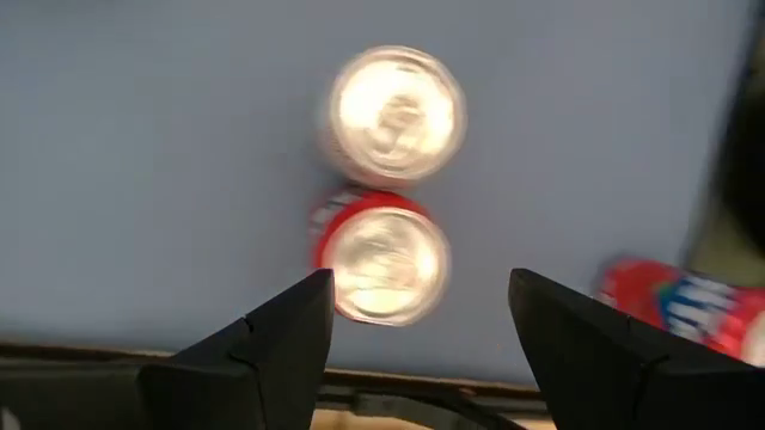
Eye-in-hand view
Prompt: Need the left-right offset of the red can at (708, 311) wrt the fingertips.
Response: My estimate is 220 millimetres right.

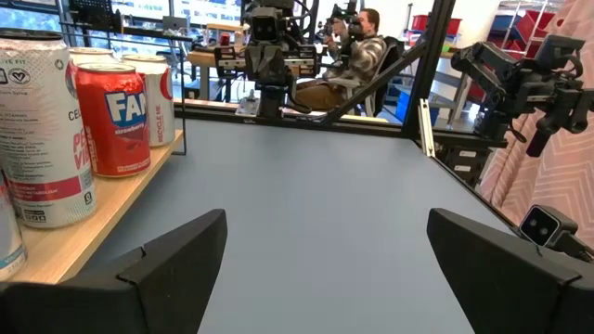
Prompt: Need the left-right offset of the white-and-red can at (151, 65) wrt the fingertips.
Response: My estimate is 217 millimetres left.

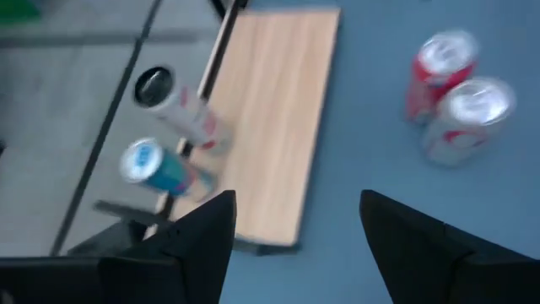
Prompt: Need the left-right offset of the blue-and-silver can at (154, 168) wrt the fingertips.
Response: My estimate is 141 millimetres left.

